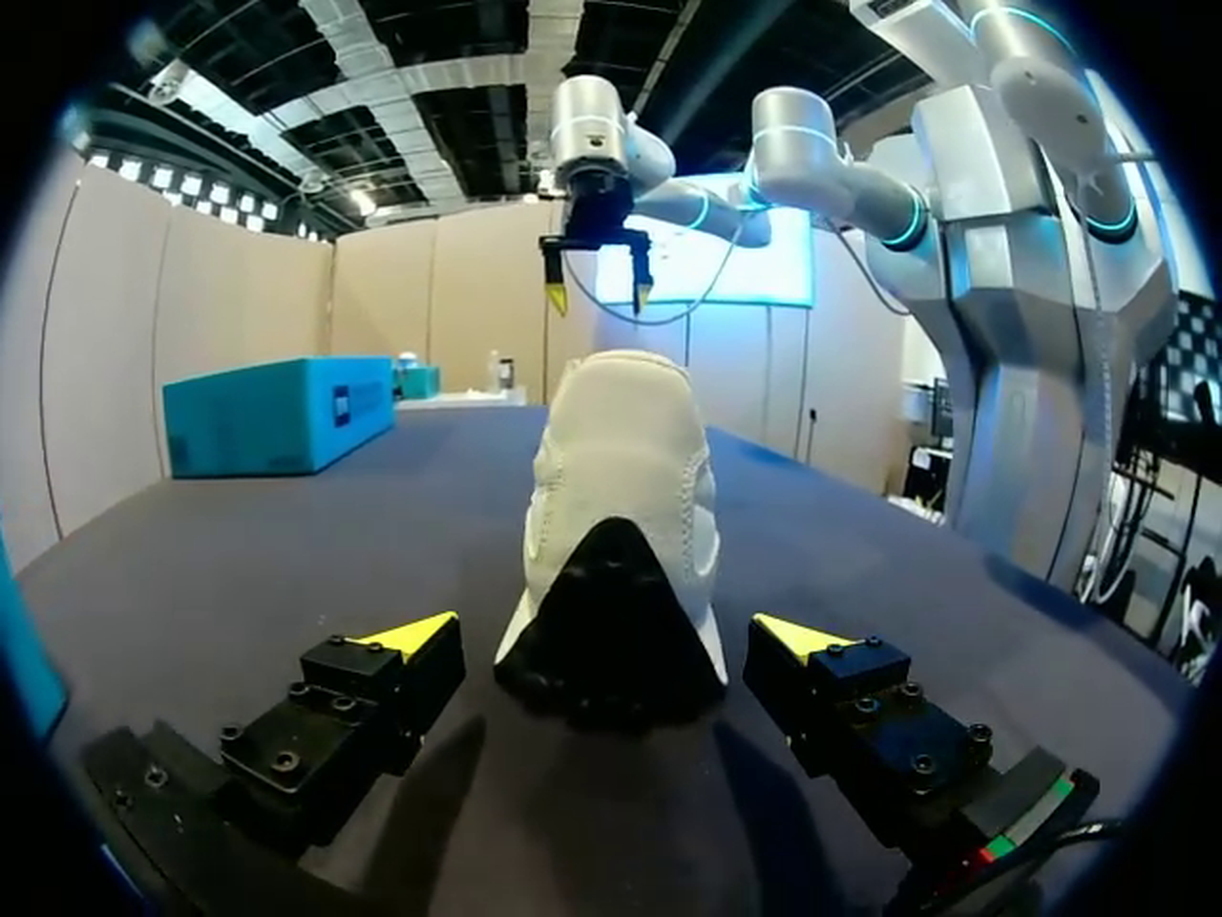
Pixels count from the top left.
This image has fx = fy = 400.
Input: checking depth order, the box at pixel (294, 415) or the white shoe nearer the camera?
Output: the white shoe
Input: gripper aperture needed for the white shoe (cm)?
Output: 6.3 cm
